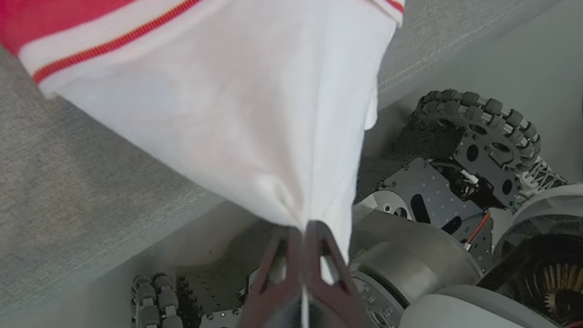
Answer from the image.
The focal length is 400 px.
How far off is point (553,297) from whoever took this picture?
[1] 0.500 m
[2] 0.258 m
2

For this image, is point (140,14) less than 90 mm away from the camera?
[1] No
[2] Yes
1

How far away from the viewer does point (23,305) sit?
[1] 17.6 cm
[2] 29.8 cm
1

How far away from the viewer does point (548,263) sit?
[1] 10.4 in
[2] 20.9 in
1

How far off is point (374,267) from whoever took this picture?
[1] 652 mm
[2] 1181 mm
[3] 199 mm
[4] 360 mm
4

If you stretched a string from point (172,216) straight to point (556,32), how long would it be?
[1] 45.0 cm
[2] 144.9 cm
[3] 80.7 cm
3

